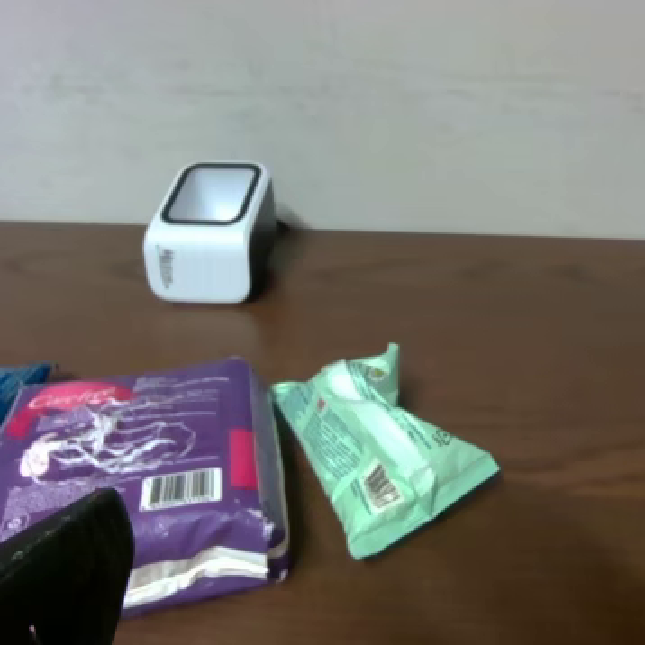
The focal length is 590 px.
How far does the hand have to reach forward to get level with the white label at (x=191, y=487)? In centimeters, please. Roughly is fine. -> Roughly 12 centimeters.
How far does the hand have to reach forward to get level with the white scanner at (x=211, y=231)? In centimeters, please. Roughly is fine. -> Roughly 38 centimeters.
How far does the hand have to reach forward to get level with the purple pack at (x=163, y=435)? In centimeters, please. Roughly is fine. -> Roughly 15 centimeters.
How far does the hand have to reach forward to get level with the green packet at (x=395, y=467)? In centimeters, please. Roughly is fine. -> Roughly 16 centimeters.
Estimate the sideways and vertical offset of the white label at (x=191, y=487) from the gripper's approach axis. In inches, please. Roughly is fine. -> Shift 4 inches left and 4 inches down.
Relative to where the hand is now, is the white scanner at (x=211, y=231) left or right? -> Left, no doubt.
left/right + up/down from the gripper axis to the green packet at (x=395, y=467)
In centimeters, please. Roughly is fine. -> It's 1 centimeter left and 11 centimeters down.
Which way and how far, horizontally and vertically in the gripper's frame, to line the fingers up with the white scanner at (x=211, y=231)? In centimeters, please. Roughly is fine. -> It's 16 centimeters left and 6 centimeters down.
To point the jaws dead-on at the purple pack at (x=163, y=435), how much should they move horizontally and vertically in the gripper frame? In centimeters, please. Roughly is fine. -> Move 12 centimeters left and 9 centimeters down.
